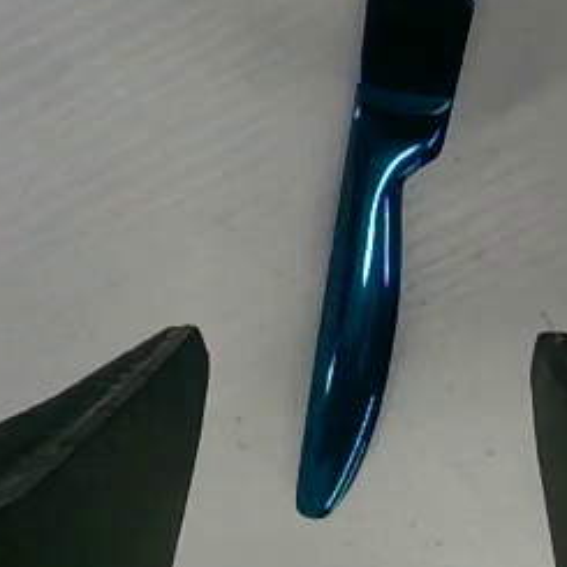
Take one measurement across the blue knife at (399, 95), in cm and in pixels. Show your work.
True span ≈ 1.9 cm
Edges: (358, 90), (452, 103)
Apparent span = √((452 - 358)² + (103 - 90)²) = 95 px
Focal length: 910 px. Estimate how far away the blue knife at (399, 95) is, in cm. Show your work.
Distance = focal length · true span / apparent span = 910 · 1.9 / 95 = 18.2 cm
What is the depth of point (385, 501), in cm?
23.5
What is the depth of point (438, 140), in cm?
18.6
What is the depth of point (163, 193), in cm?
19.1
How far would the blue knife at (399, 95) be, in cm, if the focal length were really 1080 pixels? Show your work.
Distance = focal length · true span / apparent span = 1080 · 1.9 / 95 = 21.6 cm
